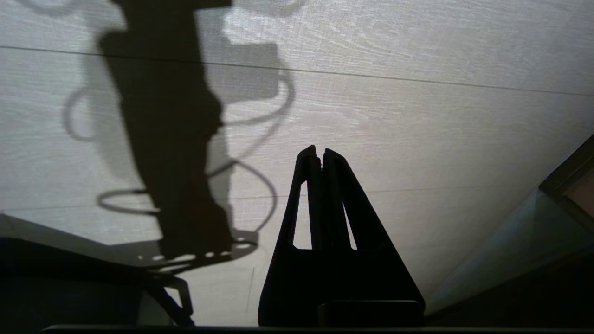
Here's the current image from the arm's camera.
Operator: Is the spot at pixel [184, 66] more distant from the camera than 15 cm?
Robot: yes
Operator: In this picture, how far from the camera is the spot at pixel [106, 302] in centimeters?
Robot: ~39.8 cm
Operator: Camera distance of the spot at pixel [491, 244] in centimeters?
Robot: ~76.8 cm
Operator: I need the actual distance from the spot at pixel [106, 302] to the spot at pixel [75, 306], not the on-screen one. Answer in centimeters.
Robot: ~3.5 cm
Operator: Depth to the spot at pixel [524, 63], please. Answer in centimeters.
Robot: ~38.0 cm
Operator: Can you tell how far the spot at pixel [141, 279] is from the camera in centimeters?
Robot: ~48.3 cm
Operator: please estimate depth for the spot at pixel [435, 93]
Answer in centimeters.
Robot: ~37.9 cm
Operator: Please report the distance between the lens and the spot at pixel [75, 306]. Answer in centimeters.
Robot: ~37.1 cm
